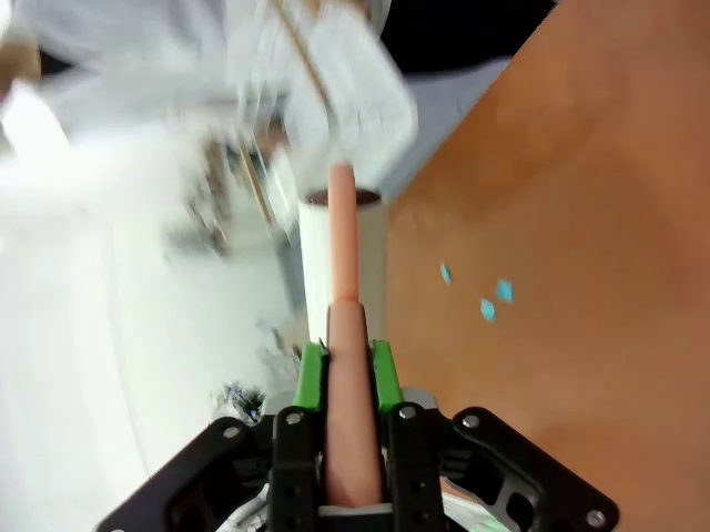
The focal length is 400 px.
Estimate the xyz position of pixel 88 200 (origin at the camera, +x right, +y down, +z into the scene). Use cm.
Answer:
(-337.5, -92.7, 422.5)

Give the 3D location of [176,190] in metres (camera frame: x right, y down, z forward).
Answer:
(-2.330, -1.087, 4.805)

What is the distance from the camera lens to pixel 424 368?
2.405 ft

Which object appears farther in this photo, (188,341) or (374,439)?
(188,341)

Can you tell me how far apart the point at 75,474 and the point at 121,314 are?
2.10 meters

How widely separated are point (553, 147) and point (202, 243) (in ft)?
16.68

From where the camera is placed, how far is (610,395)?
1.164 ft

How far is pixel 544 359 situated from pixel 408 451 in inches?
16.45

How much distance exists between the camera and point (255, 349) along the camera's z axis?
4861 millimetres

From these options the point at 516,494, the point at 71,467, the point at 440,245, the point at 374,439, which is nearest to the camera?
the point at 516,494

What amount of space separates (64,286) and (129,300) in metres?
0.90

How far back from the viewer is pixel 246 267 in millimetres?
5132

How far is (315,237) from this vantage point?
0.619 feet

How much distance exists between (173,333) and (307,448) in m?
4.95

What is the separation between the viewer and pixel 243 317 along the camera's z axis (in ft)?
16.16

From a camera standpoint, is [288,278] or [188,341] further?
[288,278]

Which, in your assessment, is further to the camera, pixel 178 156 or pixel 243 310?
pixel 243 310

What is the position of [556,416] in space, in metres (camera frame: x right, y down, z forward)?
(0.248, 0.177, 0.433)

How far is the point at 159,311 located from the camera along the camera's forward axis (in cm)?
447.9

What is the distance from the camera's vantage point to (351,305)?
0.17 metres

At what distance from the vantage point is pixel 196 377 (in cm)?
445.8

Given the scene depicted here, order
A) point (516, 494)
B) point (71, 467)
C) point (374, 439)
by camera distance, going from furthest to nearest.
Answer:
point (71, 467), point (374, 439), point (516, 494)

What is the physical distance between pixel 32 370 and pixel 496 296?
5235 mm
